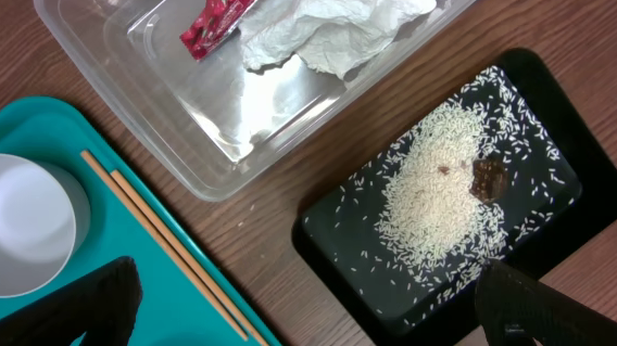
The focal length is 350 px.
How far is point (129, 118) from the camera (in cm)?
22.9
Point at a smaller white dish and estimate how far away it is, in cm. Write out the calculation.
Pixel: (25, 205)
Edge pixels: (26, 159), (26, 293)
Apparent size = 293 − 159 = 134 px
Real size ≈ 11.5 cm
Distance = focal length × real size ÷ apparent size = 350 × 11.5 ÷ 134 = 30.0 cm
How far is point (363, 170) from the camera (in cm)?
34.5
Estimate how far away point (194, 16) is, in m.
0.320
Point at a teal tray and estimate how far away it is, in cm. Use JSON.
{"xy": [40, 130], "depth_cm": 32.5}
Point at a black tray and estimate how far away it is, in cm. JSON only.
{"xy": [597, 189], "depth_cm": 34.6}
